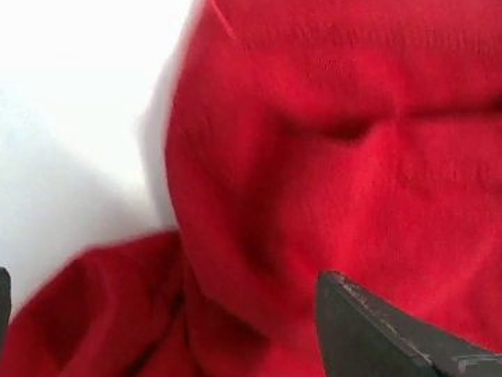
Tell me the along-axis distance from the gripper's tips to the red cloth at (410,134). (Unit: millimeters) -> 52 mm
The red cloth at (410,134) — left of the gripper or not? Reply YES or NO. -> NO
